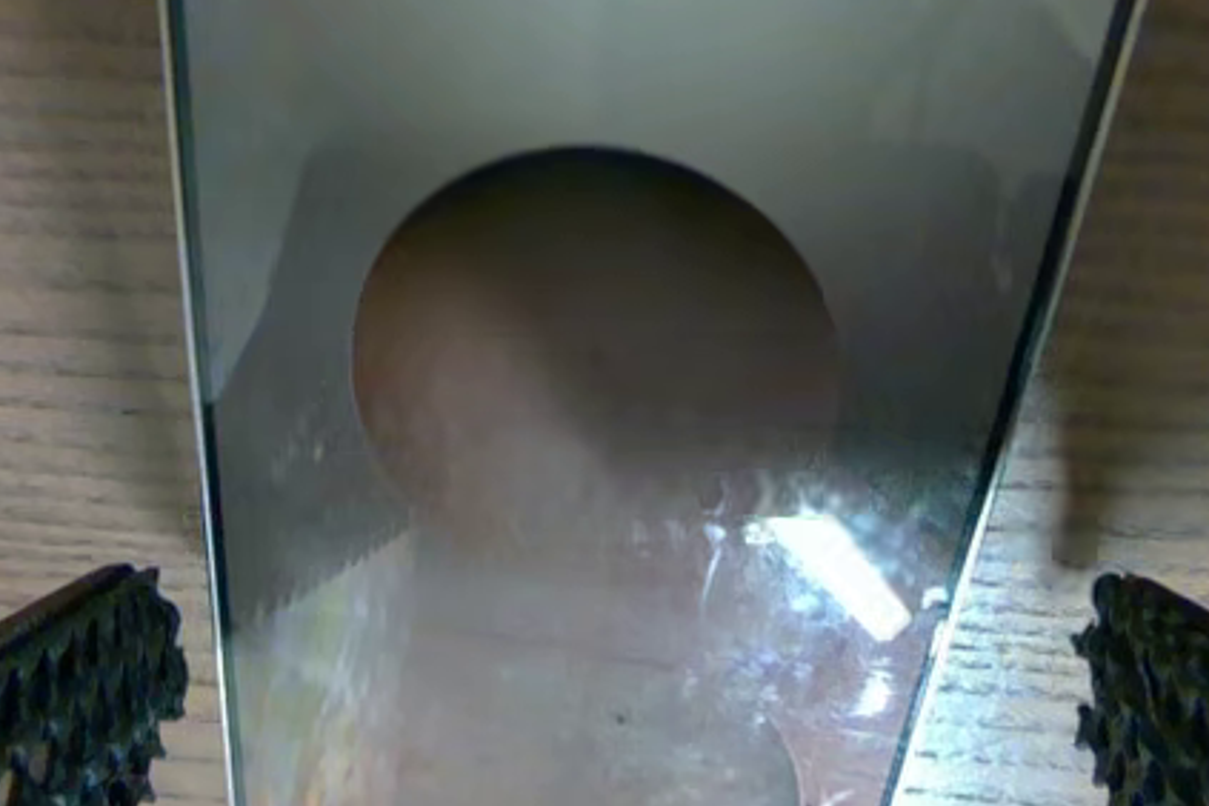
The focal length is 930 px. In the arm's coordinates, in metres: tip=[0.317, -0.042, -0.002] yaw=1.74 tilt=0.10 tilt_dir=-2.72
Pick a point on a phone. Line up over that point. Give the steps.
Phone: pixel (650, 55)
Spot straight below the gripper: (640, 584)
Gap right in the picture ≈ 0.001 m
Gap up in the picture ≈ 0.057 m
Picture right, in the arm's axes = (cos(yaw), sin(yaw)) = (cos(1.74), sin(1.74)) = (-0.168, 0.986)
Picture up, in the arm's axes = (-sin(yaw), cos(yaw)) = (-0.986, -0.168)
Move = gap right × picture right + gap up × picture up = 0.001 × (-0.168, 0.986) + 0.057 × (-0.986, -0.168) = (-0.056, -0.009) m
New position = tip + move = (0.317, -0.042) + (-0.056, -0.009) = (0.261, -0.051) m
Distance to move = √((-0.056)² + (-0.009)²) = 0.057 m
Lined up already (within 0.02 m)? 0.057 ≥ 0.02, so no
